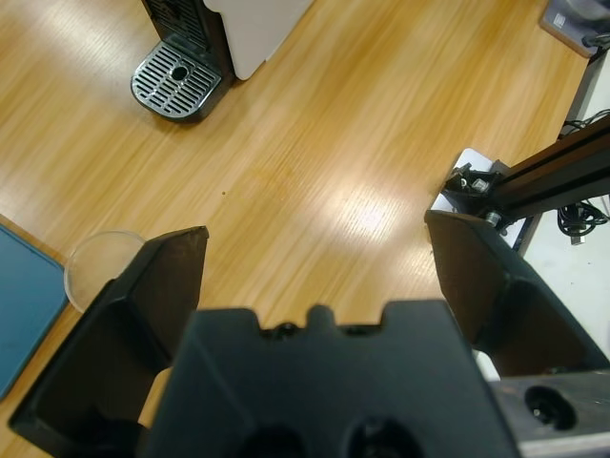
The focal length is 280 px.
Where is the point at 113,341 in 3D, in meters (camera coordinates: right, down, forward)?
(-0.050, 0.024, 0.072)

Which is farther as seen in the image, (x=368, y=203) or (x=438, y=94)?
(x=438, y=94)

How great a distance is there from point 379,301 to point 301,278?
0.096 metres

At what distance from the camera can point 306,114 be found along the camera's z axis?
0.353 meters

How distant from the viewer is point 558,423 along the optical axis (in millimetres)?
44

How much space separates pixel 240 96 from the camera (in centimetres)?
34.7

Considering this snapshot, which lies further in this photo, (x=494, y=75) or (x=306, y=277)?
(x=494, y=75)

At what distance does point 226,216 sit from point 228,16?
0.189 m

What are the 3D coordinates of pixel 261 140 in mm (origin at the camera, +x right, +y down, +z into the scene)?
(-60, -129, 343)

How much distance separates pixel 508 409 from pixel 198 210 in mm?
330

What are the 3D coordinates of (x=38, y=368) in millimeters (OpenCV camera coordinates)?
(-282, 125, 284)

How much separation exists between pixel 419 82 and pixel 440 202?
0.167 meters

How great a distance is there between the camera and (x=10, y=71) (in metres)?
0.322

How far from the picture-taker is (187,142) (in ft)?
1.093

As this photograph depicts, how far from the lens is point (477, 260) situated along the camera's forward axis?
8.6 cm

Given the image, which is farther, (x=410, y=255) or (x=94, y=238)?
(x=410, y=255)

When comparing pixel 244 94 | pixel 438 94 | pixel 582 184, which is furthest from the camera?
pixel 438 94

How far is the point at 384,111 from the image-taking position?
0.364 metres

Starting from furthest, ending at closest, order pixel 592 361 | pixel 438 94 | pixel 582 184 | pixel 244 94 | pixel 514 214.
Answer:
pixel 438 94 → pixel 244 94 → pixel 514 214 → pixel 582 184 → pixel 592 361

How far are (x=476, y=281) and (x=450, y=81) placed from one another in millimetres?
400

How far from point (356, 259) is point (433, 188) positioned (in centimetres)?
13.5

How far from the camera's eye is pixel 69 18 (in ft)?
1.111

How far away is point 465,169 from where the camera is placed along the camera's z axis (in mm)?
322
